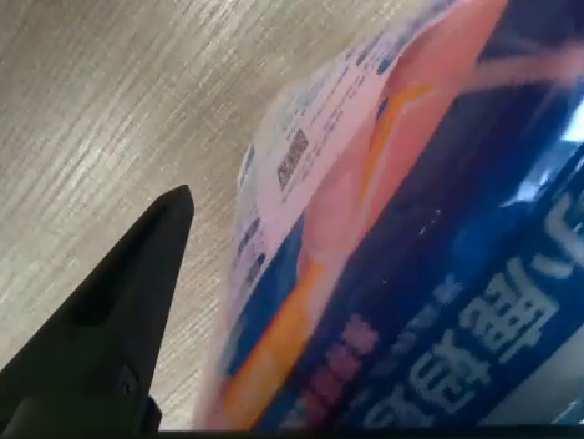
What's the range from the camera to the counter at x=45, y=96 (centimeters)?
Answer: The depth is 18.1 centimeters.
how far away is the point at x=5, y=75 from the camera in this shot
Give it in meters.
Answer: That's 0.178 meters.
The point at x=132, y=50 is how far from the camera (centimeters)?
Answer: It's roughly 17.4 centimeters from the lens.
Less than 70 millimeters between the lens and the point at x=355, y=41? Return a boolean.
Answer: False
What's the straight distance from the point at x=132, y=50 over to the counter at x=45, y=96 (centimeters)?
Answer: Roughly 4.4 centimeters in a straight line.
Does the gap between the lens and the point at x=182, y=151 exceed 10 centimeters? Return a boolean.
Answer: True
